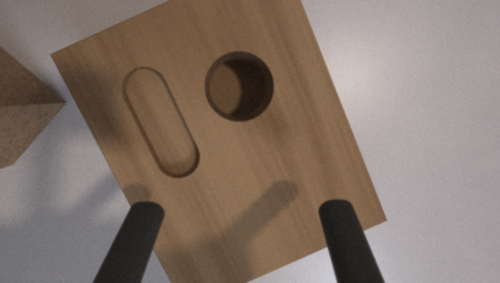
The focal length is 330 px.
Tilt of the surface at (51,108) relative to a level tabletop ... 90 deg
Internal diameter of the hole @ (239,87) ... 3 cm
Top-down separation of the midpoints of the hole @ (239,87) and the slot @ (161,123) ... 4 cm
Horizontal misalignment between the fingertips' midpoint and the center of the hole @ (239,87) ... 4 cm
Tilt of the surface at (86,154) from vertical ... 90 deg
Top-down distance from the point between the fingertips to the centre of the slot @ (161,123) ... 4 cm
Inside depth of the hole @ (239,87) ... 3 cm
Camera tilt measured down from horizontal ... 81 deg
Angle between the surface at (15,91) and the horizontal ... 90 deg
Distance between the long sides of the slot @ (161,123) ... 2 cm
